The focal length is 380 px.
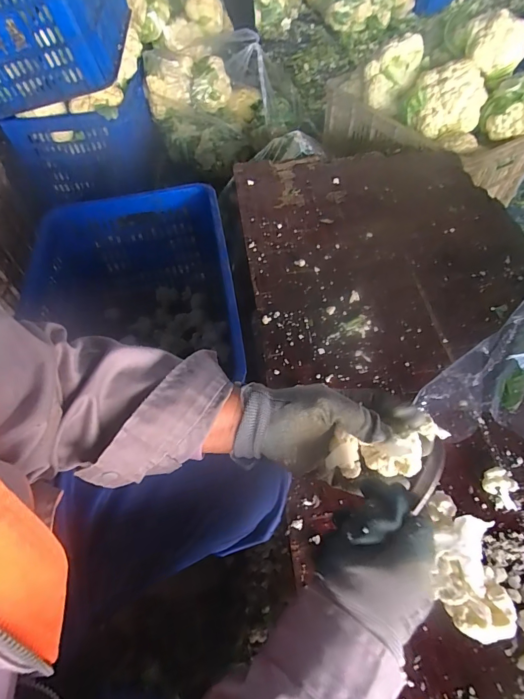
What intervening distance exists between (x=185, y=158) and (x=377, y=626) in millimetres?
1429

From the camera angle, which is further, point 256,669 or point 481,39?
point 481,39

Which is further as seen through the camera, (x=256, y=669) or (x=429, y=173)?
(x=429, y=173)

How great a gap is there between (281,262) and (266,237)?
0.069m

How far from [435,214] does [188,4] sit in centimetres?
127.6

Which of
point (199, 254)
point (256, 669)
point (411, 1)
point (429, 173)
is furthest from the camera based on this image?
point (411, 1)

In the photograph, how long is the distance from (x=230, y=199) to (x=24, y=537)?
37.70 inches

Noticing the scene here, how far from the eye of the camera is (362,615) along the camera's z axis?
0.243m

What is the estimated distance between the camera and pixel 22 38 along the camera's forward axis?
0.851m

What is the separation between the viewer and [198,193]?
83.2 centimetres

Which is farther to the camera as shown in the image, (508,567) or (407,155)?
(407,155)

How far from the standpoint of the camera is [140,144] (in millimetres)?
1222

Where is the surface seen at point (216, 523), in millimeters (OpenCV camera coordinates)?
(-45, 172, 381)

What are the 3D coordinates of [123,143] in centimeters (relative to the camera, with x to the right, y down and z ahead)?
(-41.9, -62.4, 116.5)

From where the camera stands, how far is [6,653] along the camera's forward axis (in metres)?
0.158

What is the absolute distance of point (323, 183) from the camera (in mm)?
779

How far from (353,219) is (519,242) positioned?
0.939ft

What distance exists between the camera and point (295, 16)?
2.054 m

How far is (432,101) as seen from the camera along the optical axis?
87.0 cm

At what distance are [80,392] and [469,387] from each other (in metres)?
0.461

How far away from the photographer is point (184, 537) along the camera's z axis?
375 millimetres

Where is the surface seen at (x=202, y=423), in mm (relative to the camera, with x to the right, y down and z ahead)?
(-51, 64, 333)

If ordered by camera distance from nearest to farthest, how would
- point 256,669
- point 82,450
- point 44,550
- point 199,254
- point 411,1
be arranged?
point 44,550 < point 256,669 < point 82,450 < point 199,254 < point 411,1
